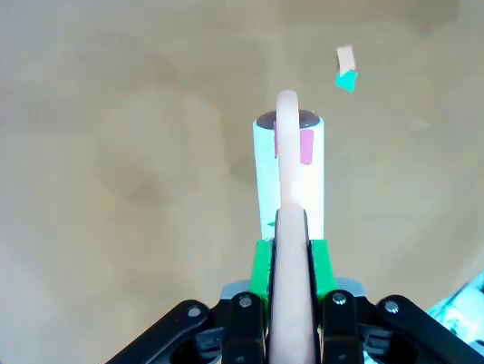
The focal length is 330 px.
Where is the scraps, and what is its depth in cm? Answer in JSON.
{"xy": [346, 72], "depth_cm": 32.9}
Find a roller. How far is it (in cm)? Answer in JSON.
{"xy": [290, 168], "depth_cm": 15.7}
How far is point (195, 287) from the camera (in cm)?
31.2
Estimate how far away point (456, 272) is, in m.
0.582
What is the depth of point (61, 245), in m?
0.236
